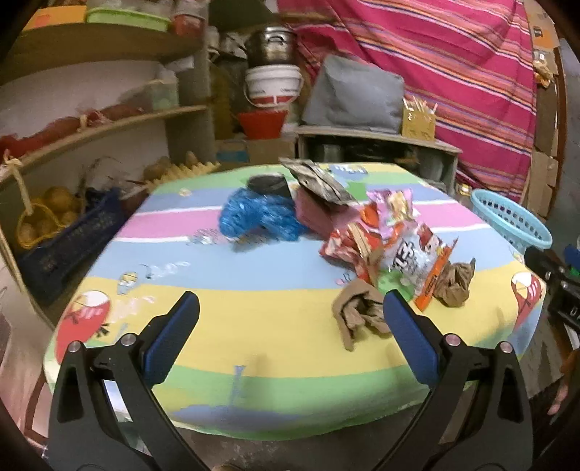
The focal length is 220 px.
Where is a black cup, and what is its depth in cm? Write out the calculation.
Pixel: (268, 184)
Opposite edges: (247, 181), (288, 186)
Apparent size = sqrt((288 - 247)^2 + (186 - 181)^2) = 41 px
True size: about 6.1 cm
Distance = focal length * true size / apparent size = 220 * 6.1 / 41 = 32.7 cm
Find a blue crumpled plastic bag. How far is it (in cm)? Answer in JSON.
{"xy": [259, 219], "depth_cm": 28.7}
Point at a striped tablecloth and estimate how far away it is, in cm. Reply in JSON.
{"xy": [218, 315], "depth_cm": 19.8}
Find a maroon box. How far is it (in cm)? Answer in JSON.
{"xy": [314, 217], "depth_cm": 29.5}
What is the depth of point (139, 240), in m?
0.317
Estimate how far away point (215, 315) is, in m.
0.198
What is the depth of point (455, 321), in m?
0.166
